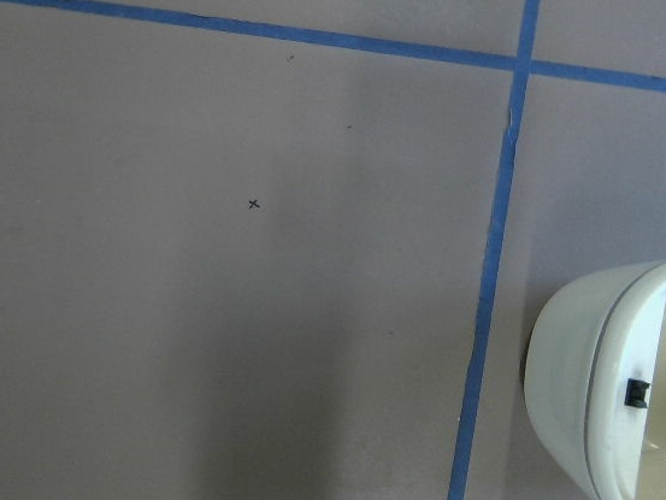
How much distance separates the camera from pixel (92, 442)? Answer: approx. 0.384 meters
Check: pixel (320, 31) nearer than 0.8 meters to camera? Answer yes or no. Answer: yes
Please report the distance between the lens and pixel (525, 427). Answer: approx. 0.368 meters
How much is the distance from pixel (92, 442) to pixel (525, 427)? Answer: approx. 0.293 meters
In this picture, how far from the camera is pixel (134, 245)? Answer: approx. 0.391 meters
